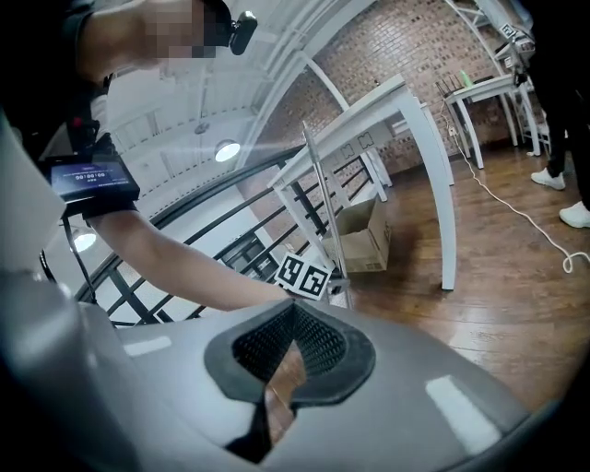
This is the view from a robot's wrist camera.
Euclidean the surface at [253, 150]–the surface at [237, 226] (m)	3.182
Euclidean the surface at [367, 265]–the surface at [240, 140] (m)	4.564
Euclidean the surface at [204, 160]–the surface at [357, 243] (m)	4.693
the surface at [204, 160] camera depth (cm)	346.3
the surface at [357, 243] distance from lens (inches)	26.1
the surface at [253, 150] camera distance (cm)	353.8
